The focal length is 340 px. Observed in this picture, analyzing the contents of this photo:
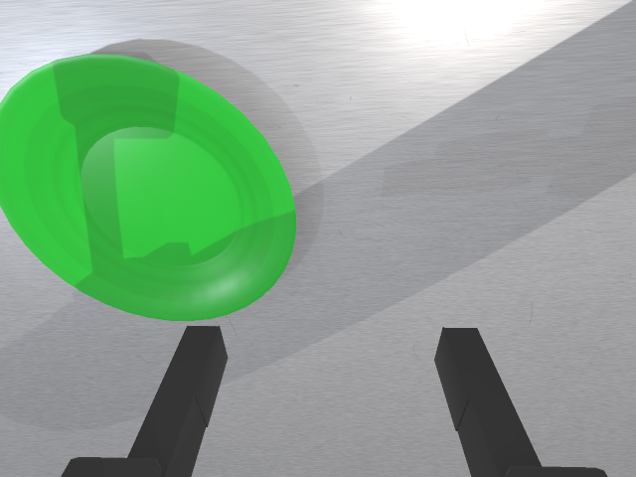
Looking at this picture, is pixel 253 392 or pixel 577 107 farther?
pixel 253 392

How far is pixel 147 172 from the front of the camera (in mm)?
209

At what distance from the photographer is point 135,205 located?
221 mm

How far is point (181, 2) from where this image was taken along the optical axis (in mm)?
165

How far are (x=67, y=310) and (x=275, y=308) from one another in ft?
0.56

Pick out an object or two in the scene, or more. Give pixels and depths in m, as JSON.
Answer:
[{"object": "plate", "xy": [143, 188], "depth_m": 0.215}]

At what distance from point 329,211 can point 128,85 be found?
0.13 meters

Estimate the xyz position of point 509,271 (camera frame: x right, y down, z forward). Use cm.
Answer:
(14.2, 2.5, 25.3)

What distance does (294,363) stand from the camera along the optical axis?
314 millimetres

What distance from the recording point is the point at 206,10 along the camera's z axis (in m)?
0.17

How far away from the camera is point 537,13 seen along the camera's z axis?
166 millimetres

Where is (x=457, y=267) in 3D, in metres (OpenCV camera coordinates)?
(0.103, 0.022, 0.252)

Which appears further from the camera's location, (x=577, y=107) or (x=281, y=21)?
(x=577, y=107)

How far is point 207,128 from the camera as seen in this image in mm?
187

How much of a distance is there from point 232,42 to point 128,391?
0.34 m

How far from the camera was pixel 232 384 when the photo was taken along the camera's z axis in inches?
13.08

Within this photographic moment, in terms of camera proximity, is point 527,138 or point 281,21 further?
point 527,138

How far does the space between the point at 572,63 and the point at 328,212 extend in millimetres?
154
